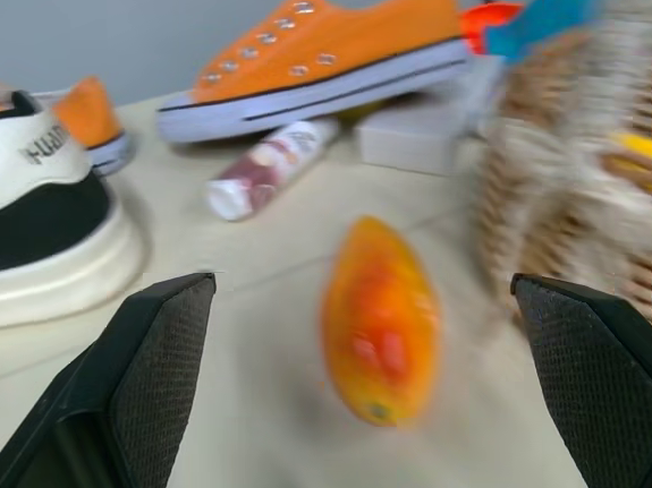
Input: Please identify which of pixel 589,41 and pixel 442,99 is nearest the camera. Tell me briefly.
Output: Pixel 589,41.
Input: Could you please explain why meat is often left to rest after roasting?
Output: Resting lets the juices settle back through the meat, so less is lost when it is carved.
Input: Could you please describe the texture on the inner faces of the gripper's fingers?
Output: The inner faces have a fine, mesh-like texture.
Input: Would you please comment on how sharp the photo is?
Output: It is rather blurry overall.
Input: Which is the more faraway one, pixel 568,323 or the mango seen at 380,319? Answer in a sentence.
Output: The mango seen at 380,319 is deeper.
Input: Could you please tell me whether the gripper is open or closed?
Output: It is open.
